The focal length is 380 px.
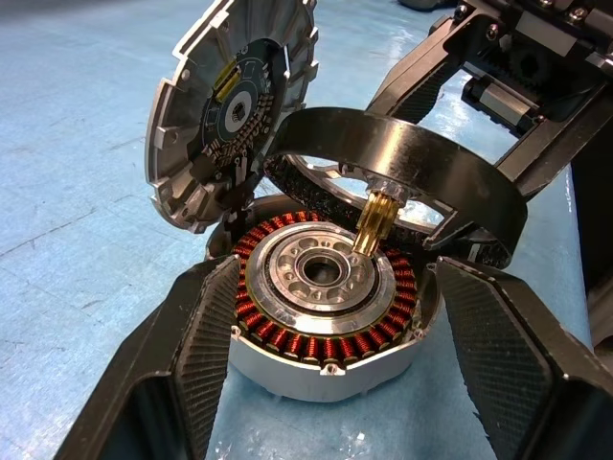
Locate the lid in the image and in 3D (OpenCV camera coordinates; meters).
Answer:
[235,106], at (-0.025, -0.042, 0.127)

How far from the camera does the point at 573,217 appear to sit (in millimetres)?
239

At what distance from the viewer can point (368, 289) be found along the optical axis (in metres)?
0.141

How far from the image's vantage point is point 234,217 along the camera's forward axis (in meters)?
0.157

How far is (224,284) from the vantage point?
0.094 meters

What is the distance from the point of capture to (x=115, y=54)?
363mm

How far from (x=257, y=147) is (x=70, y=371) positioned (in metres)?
0.108

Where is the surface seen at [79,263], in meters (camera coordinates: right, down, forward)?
(-0.105, 0.014, 0.171)

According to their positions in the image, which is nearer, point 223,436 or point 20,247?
point 223,436

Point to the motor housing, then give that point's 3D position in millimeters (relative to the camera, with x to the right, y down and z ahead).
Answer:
(326, 316), at (6, 29, 131)

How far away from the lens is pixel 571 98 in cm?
11.9

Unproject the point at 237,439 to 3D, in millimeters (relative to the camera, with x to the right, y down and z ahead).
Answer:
(-24, 68, 123)

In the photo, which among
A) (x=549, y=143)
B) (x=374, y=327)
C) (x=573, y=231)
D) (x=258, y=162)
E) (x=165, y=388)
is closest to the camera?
(x=165, y=388)

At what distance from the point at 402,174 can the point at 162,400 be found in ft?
0.226

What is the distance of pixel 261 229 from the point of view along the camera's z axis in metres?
0.165

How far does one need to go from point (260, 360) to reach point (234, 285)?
0.029 metres

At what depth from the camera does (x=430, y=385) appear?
143 mm

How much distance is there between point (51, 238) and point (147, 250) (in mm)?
48

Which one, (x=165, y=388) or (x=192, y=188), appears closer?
(x=165, y=388)
